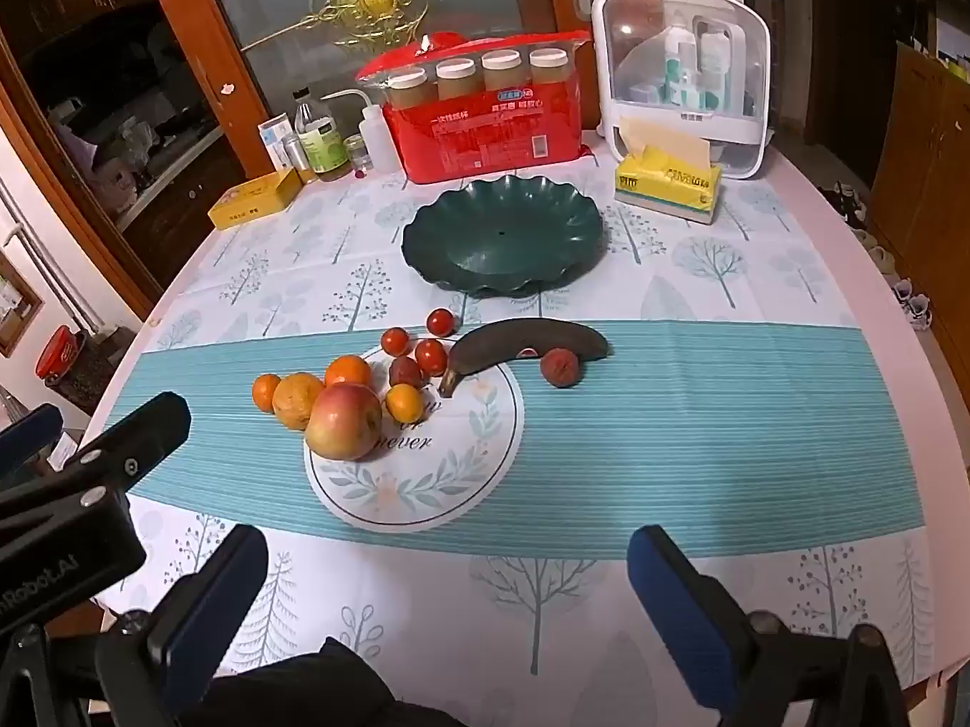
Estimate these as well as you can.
Input: Which one's nearer, the apple near [344, 427] or the yellow tissue pack near [658, 182]?
Output: The apple is nearer the lens.
Input: Estimate the apple near [344, 427]'s real width, not how big it looks in the image.
Output: The apple near [344, 427]: about 60 mm.
Input: What depth would a depth sensor at the camera report for the dark green fruit plate?
Output: Roughly 509 mm.
